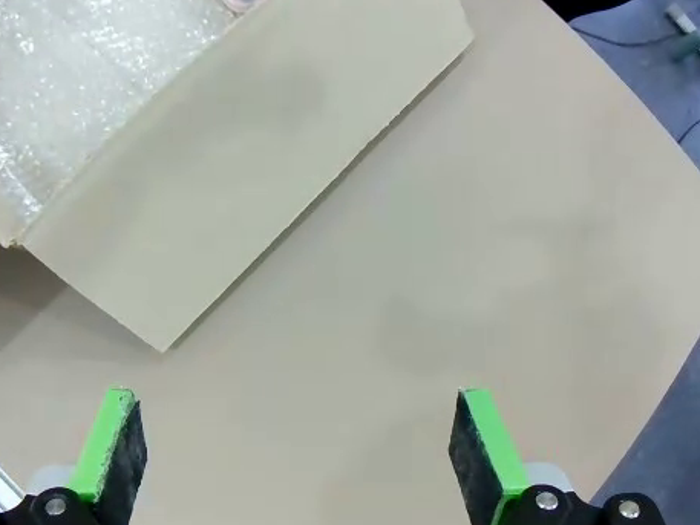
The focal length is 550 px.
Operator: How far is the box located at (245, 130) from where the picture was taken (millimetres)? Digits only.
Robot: 324
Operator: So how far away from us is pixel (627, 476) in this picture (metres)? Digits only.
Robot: 1.259
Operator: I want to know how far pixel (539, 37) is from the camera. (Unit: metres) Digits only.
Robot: 0.437
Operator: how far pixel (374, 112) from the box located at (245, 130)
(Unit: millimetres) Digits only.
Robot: 99
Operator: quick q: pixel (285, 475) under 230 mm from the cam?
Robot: No
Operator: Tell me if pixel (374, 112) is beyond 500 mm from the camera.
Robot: No
